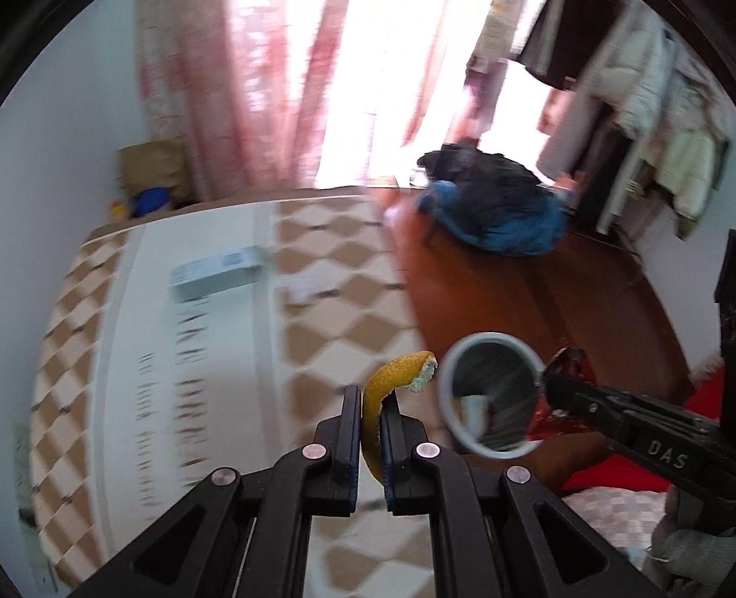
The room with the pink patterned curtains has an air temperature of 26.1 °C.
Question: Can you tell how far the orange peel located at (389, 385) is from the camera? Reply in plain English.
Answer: The camera is 9.8 cm from the orange peel located at (389, 385).

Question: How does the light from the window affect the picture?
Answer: It is bright and overexposed there

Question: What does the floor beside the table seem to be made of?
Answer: It seems to be made of reddish-brown wood.

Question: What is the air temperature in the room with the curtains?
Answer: 26.1 °C

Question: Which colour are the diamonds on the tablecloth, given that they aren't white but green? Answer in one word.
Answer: Brown

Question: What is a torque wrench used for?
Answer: Tightening bolts to a set torque

